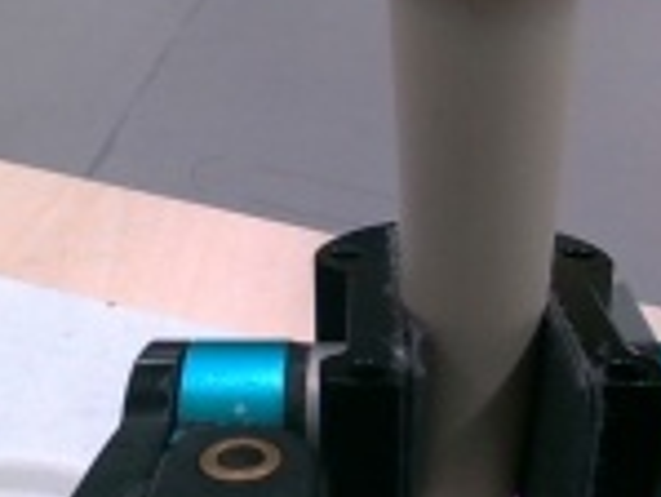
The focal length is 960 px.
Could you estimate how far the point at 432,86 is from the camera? about 0.076 m
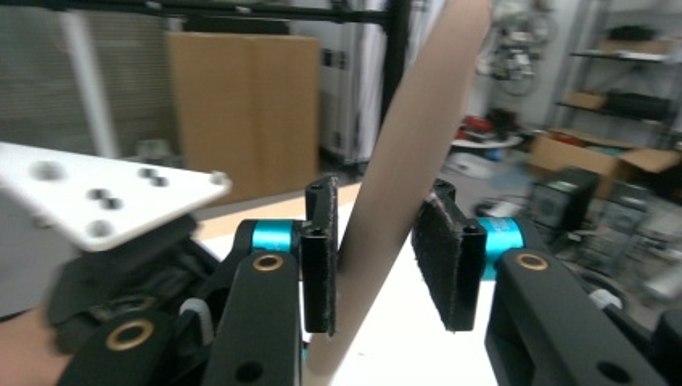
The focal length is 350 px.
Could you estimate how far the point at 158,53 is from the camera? about 2.322 m
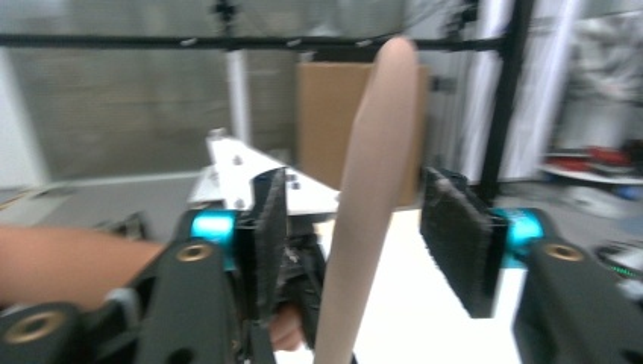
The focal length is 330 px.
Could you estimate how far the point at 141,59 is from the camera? about 2.431 m
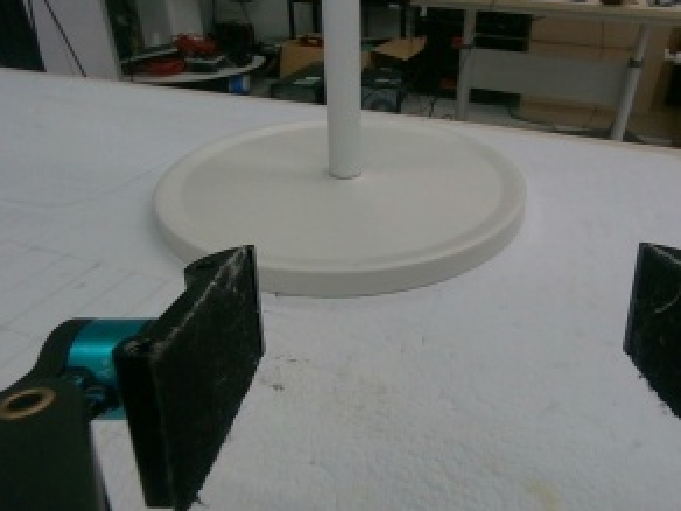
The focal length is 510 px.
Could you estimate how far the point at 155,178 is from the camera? about 0.325 m
